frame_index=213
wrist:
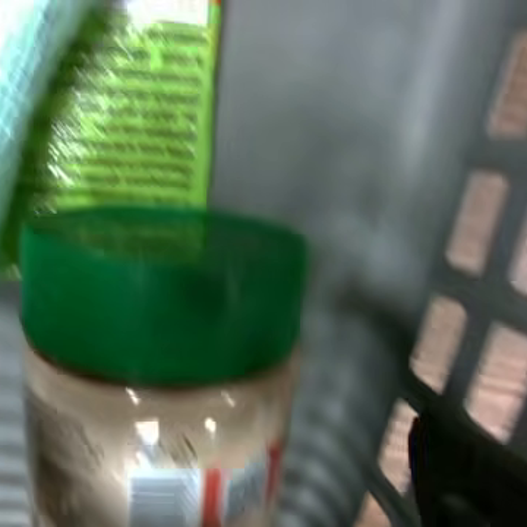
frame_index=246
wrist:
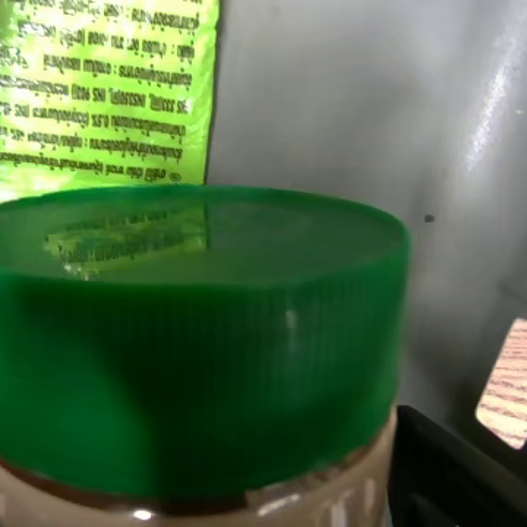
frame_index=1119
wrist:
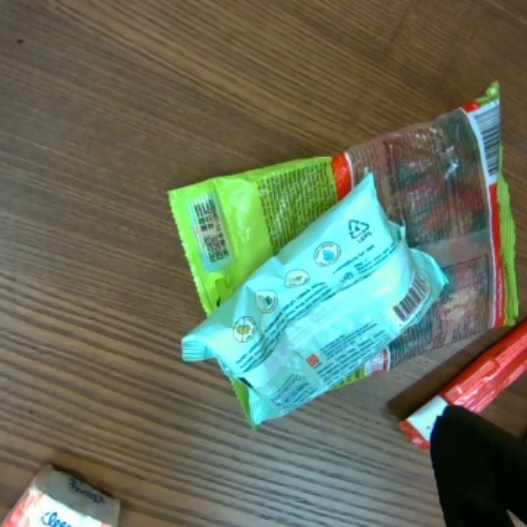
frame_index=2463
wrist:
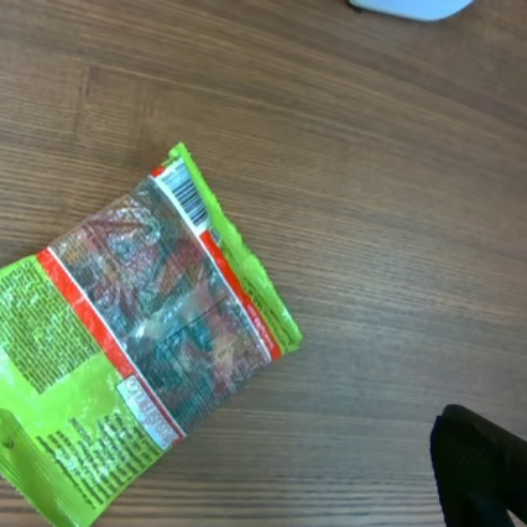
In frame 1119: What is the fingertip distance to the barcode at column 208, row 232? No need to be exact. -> 152 millimeters
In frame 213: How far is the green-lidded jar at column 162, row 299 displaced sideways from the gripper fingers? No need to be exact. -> left 6 millimeters
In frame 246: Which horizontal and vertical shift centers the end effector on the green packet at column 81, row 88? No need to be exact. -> left 21 millimeters, then up 63 millimeters
